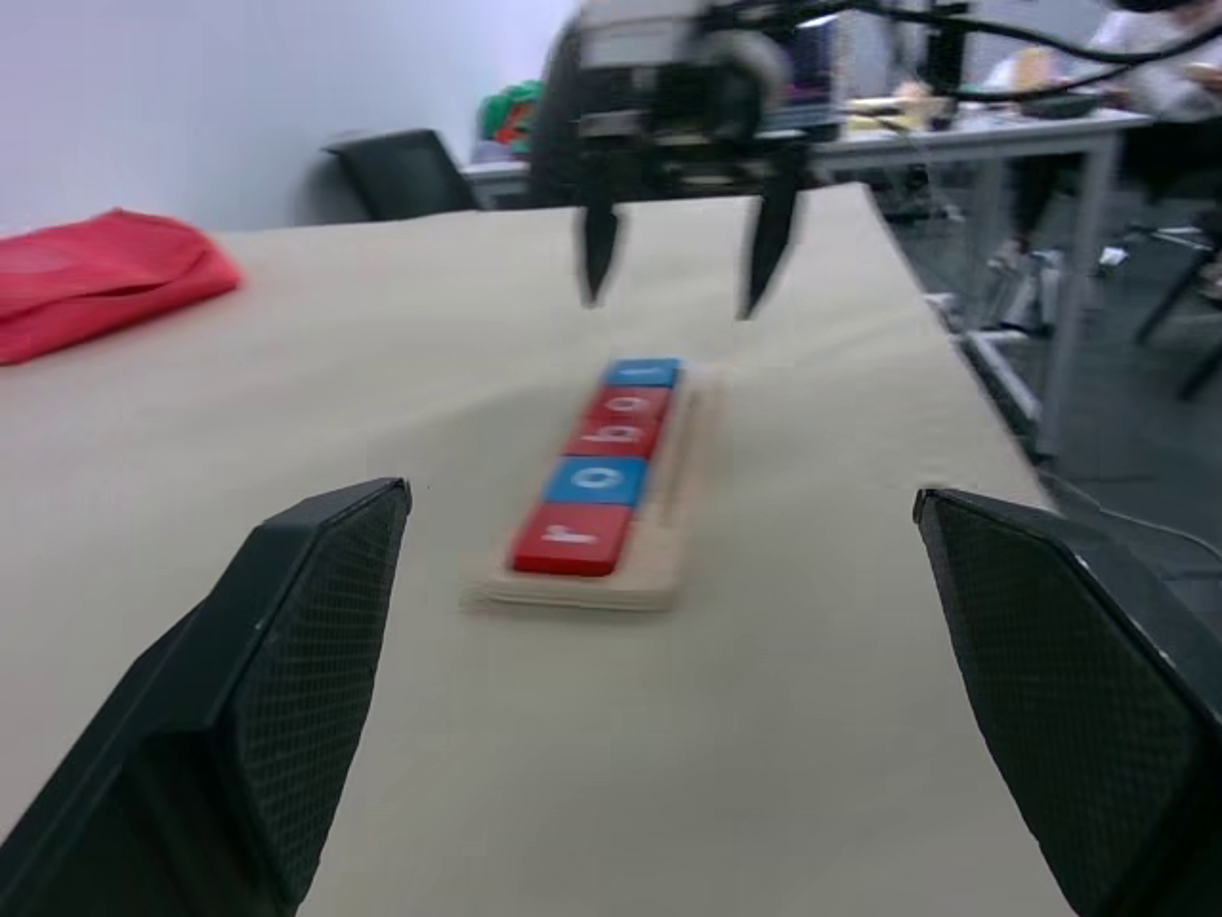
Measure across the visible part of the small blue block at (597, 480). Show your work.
Physical span ≈ 3.1 cm
Opposite edges: (553, 479), (643, 483)
Apparent span = √((643 - 553)² + (483 - 479)²) = 90 px
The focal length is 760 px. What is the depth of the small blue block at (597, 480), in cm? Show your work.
Depth = focal length · physical span / apparent span = 760 · 3.1 / 90 = 26.2 cm
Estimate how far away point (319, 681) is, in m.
0.072
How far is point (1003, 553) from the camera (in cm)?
8.0
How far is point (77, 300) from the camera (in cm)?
51.1
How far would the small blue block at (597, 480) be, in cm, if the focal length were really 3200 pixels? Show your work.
Depth = focal length · physical span / apparent span = 3200 · 3.1 / 90 = 110.2 cm
